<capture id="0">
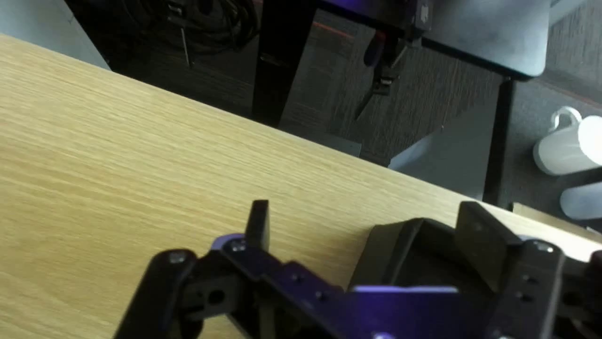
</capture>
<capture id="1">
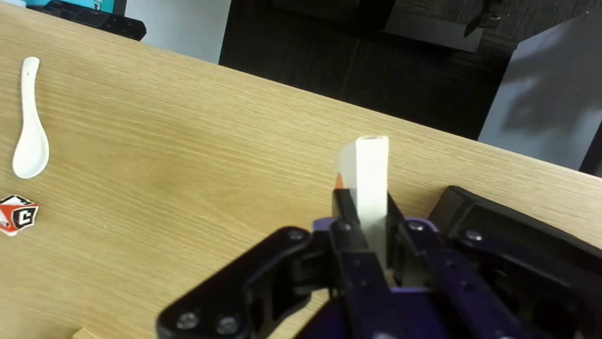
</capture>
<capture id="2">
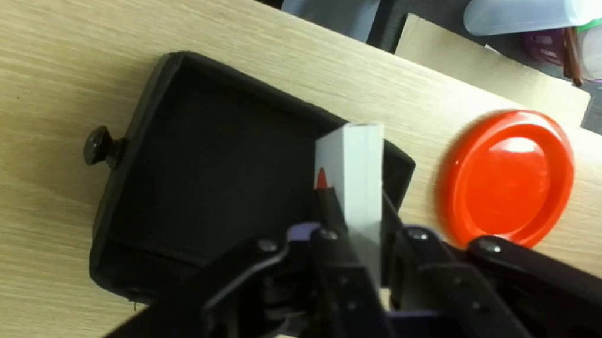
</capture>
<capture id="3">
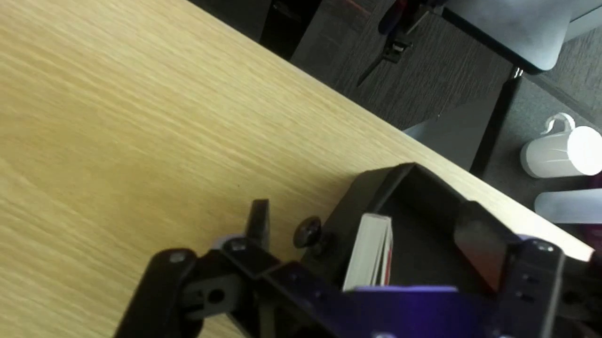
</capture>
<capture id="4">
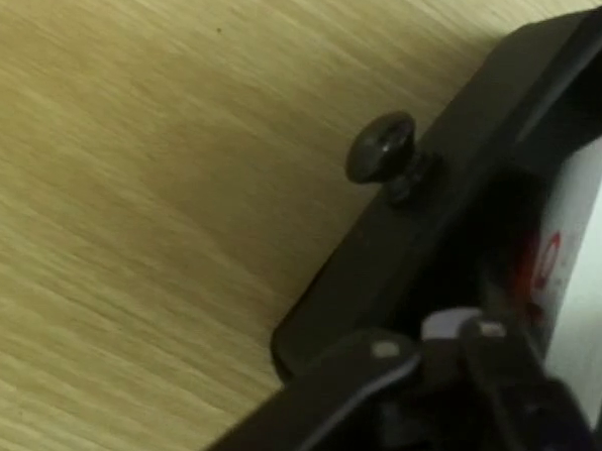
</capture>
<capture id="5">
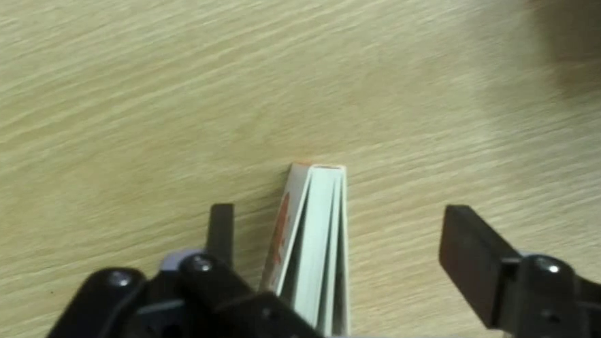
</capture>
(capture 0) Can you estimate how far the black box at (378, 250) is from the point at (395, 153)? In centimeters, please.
About 103.0 cm apart.

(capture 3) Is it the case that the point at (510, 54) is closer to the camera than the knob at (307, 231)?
no

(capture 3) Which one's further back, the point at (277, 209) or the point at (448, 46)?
The point at (448, 46) lies farther out.

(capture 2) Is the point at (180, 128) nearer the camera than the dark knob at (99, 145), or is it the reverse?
Going with the dark knob at (99, 145).

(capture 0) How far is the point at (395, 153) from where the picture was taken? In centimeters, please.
The point at (395, 153) sits about 121.4 cm away.

